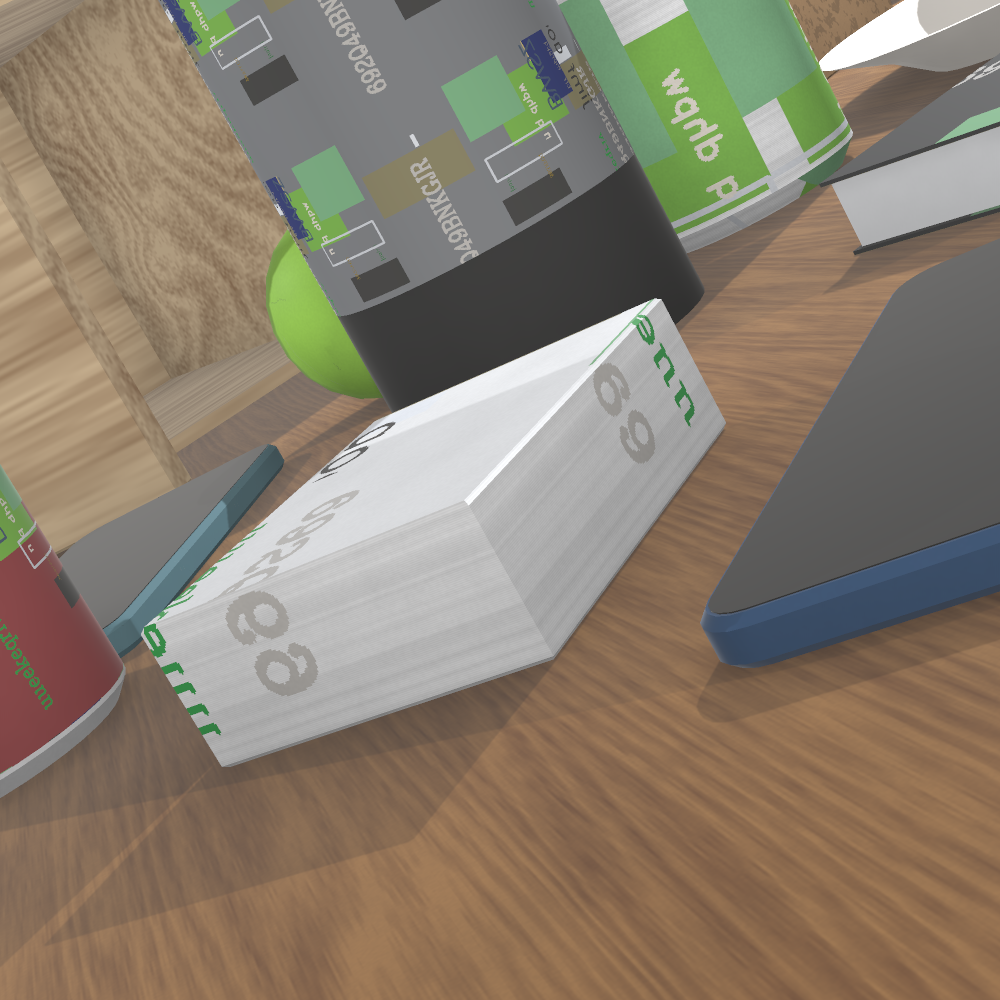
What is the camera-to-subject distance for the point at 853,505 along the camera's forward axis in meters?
0.268

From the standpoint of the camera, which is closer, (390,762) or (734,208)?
(390,762)

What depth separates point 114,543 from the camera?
57.6cm

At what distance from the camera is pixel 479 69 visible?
0.467 metres

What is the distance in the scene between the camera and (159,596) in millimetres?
486

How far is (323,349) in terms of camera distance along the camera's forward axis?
0.582 metres

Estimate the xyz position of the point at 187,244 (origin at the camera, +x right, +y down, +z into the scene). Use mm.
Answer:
(-146, -120, 926)

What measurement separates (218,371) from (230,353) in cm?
3.7

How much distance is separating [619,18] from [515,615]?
0.973 feet

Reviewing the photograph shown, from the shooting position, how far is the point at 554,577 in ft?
1.006

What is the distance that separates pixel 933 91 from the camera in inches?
24.62

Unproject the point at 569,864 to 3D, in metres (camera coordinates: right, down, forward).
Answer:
(0.008, 0.042, 0.229)

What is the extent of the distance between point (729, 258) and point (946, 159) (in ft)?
0.381

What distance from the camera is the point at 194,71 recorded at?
84.6 centimetres

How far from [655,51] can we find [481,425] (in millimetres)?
244

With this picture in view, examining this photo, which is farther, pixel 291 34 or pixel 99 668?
pixel 291 34

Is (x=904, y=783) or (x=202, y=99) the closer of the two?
(x=904, y=783)
